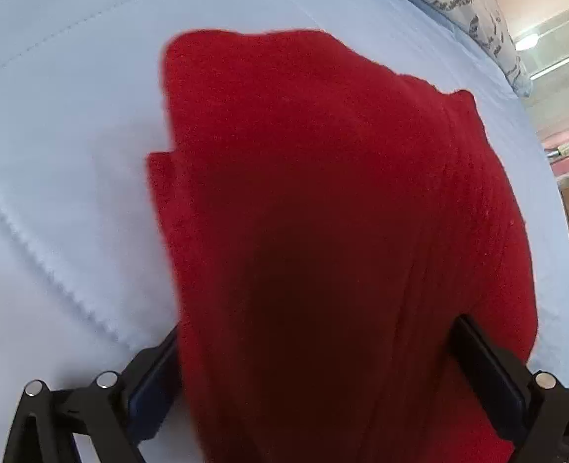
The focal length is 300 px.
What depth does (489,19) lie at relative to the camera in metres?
0.460

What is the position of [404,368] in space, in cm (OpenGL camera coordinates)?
(4.0, -4.8, -9.2)

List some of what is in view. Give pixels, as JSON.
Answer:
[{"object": "light blue quilt", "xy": [53, 101]}, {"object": "folded red knit garment", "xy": [333, 249]}]

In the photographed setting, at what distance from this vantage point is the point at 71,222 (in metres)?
0.094

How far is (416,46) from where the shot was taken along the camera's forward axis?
31.9 centimetres

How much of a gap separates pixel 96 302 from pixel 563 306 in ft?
2.651

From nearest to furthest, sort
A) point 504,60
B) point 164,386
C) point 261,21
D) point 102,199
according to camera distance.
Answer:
point 164,386
point 102,199
point 261,21
point 504,60

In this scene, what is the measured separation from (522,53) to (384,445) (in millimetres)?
1611

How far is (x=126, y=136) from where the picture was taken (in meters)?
0.113

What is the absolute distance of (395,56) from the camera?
0.268m

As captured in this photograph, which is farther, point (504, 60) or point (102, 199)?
point (504, 60)

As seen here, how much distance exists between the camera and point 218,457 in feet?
0.267

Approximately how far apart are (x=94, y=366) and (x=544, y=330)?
1.839ft

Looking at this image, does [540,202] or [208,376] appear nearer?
[208,376]

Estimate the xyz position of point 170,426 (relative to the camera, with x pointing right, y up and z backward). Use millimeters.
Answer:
(-45, -71, -90)

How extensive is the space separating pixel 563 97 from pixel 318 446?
7.556 ft

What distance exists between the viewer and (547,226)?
1.611ft

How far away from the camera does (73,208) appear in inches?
3.74
